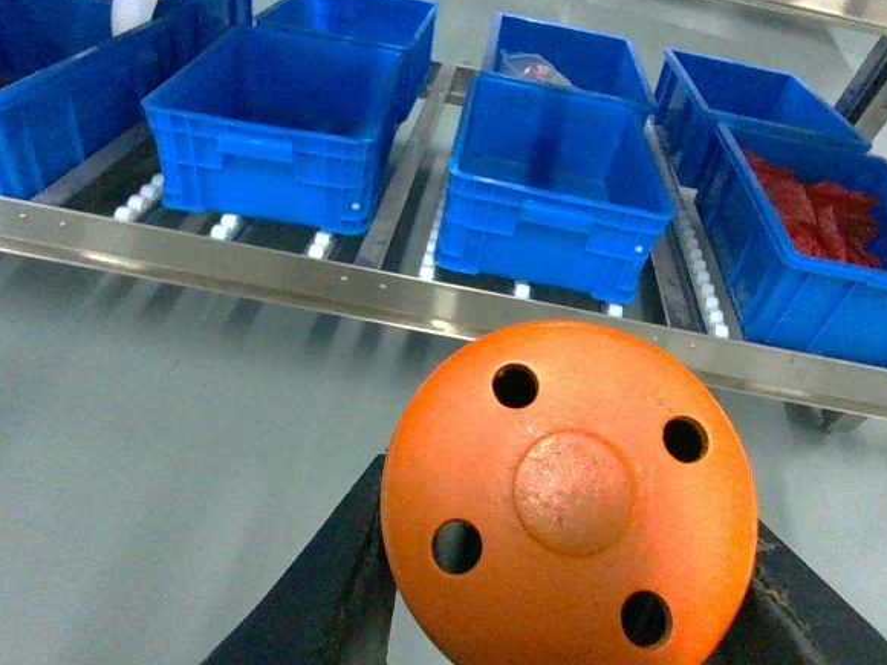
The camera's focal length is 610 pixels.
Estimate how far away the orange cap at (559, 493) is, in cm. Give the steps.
Actual size: about 4.5 cm
Endpoints: (383, 493), (754, 493)
Size in pixels = 754 - 383 = 371 px
Depth = focal length * actual size / size in pixels = 610 * 4.5 / 371 = 7.4 cm
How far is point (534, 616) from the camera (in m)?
0.067
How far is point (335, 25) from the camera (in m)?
1.558
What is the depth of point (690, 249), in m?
1.131
